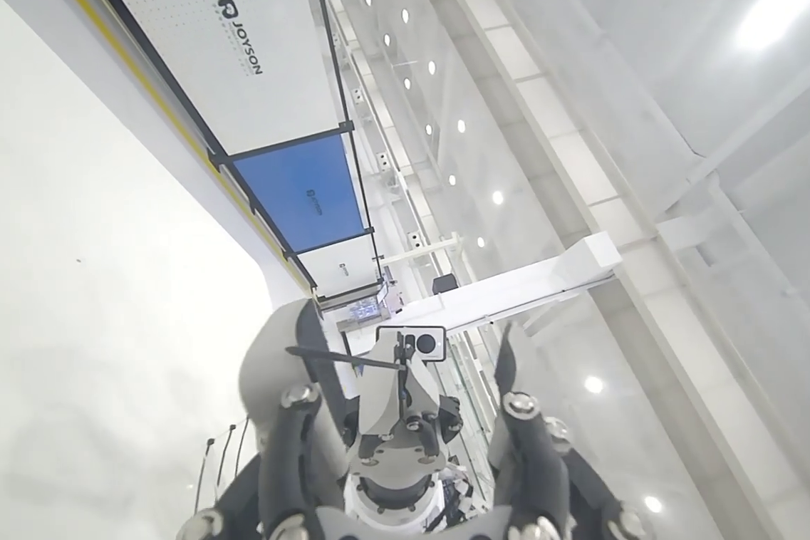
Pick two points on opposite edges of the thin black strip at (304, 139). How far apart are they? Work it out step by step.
Actual span: about 71.3 cm
Edge pixels: (233, 160), (353, 125)
Span in the image = sqrt((353 - 233)^2 + (160 - 125)^2) = 125 px
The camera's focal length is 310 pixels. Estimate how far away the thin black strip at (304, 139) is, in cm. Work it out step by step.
Depth = focal length * actual span / span in the image = 310 * 71.3 / 125 = 176.8 cm
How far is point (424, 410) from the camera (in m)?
0.19
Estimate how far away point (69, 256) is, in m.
0.24
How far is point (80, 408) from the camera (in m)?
0.21
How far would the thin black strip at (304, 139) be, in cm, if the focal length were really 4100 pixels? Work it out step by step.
Depth = focal length * actual span / span in the image = 4100 * 71.3 / 125 = 2338.6 cm
